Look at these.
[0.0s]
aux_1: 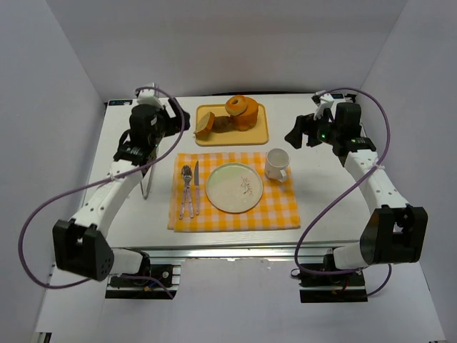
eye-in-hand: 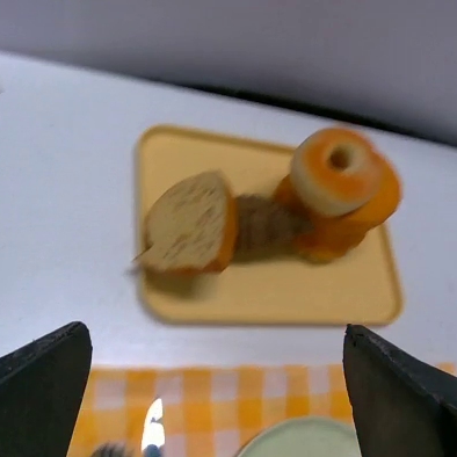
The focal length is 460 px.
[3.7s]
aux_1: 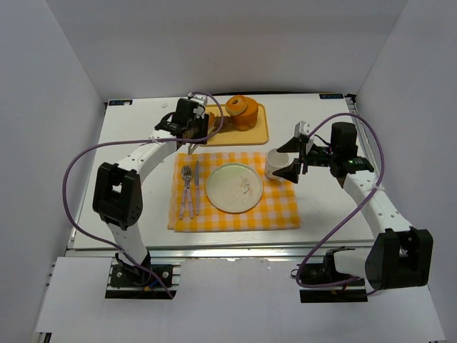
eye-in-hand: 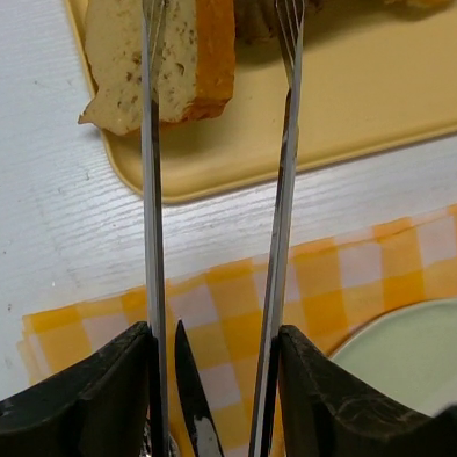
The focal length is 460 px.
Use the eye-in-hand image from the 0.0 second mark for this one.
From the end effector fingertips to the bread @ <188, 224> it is 27 cm.
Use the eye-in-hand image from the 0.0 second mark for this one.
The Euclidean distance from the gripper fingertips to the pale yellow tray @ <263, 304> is 33 cm.
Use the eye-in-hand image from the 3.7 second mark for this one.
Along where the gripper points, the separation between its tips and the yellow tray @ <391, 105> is 17 cm.
